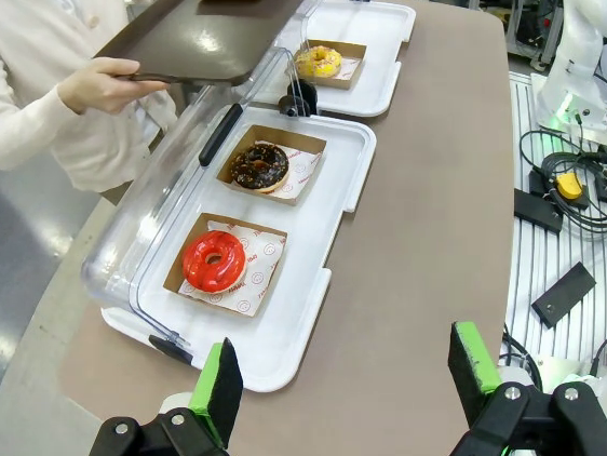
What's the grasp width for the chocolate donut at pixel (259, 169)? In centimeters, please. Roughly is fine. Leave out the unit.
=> 9
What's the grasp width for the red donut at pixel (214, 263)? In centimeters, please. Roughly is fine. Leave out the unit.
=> 9
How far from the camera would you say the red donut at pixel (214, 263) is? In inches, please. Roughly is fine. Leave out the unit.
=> 21
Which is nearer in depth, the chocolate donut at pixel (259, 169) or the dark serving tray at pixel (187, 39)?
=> dark serving tray
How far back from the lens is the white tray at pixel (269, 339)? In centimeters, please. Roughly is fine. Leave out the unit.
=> 49
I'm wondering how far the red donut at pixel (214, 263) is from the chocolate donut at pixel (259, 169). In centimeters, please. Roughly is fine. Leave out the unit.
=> 17
